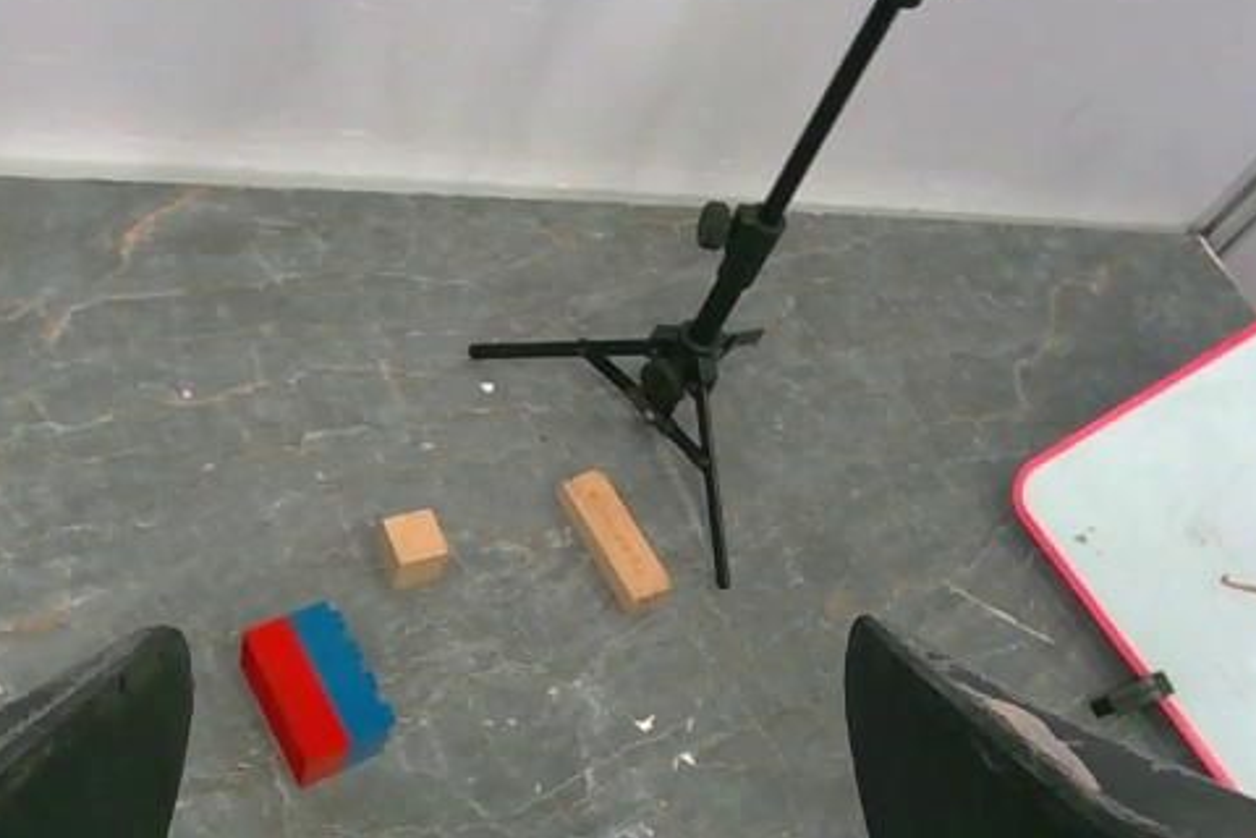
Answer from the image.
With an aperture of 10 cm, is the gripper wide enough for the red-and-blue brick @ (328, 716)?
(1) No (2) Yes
(2) Yes
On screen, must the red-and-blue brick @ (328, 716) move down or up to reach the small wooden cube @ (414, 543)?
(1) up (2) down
(1) up
